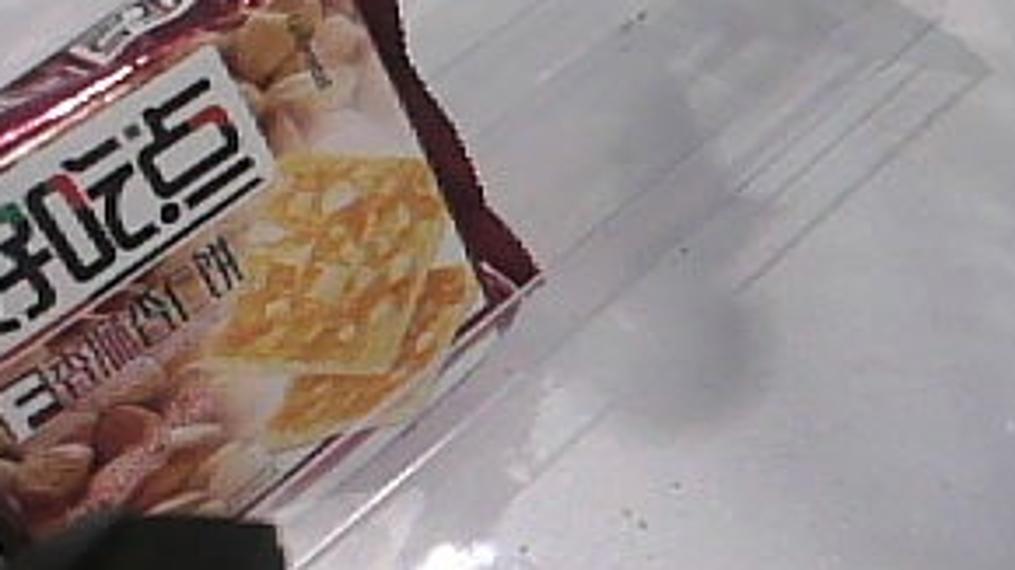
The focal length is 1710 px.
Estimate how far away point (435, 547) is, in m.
0.425
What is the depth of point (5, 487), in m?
0.361
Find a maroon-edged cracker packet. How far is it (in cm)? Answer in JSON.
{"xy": [201, 253], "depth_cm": 37.5}
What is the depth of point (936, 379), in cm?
45.3
